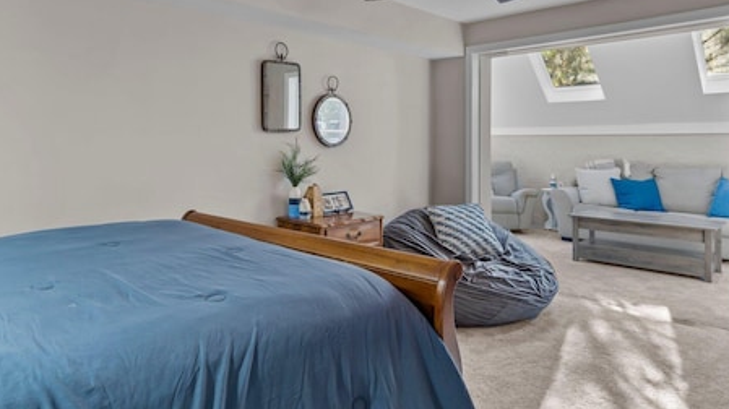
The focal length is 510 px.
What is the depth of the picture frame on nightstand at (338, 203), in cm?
399.7
